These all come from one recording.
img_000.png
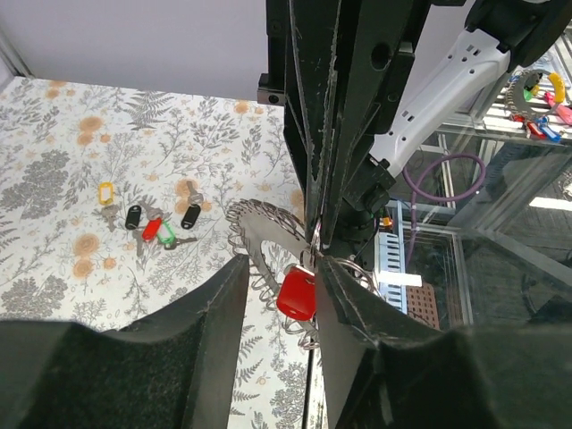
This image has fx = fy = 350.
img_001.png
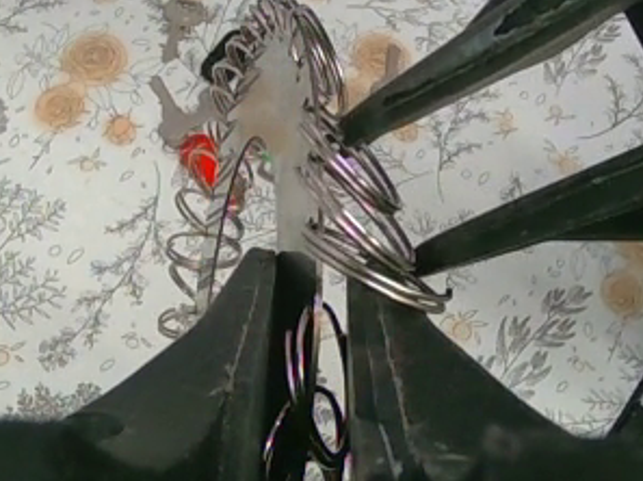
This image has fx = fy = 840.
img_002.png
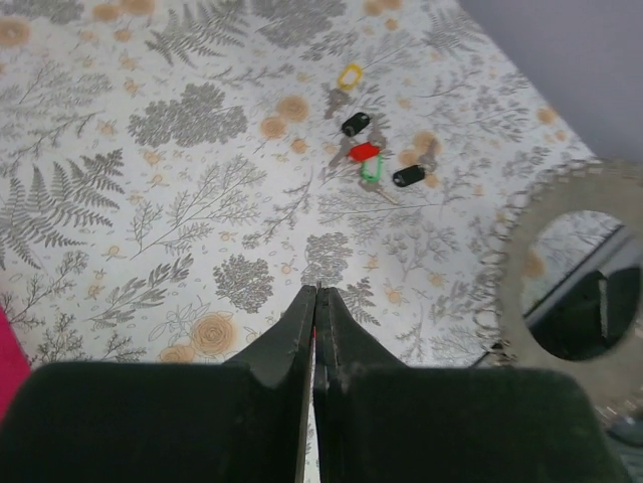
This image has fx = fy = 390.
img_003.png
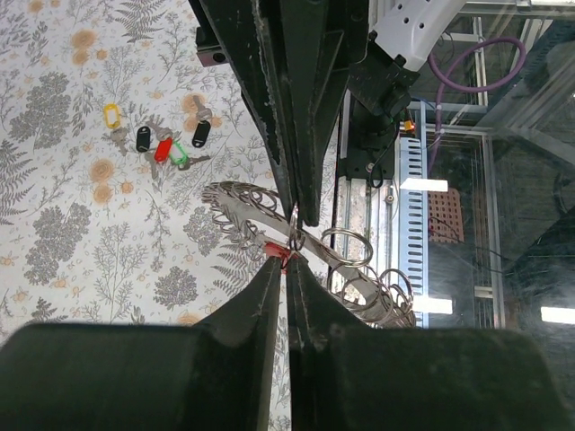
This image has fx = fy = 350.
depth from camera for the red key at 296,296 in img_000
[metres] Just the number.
0.184

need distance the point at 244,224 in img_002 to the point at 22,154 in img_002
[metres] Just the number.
0.233

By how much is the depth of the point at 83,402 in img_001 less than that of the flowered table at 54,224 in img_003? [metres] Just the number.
0.101

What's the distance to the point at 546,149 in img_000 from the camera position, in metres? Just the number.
0.694

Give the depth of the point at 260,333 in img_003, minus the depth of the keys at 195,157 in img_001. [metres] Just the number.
-0.417

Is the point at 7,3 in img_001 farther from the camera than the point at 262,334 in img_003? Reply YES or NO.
YES

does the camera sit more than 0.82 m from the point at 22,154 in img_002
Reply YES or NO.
NO

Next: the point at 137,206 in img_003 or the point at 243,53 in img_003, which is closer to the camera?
point at 243,53 in img_003

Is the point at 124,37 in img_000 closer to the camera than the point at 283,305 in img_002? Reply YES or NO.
NO

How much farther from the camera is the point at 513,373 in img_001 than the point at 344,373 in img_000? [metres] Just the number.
0.389

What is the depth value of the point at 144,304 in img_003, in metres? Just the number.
0.481

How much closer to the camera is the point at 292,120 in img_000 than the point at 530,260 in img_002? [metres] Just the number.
0.300

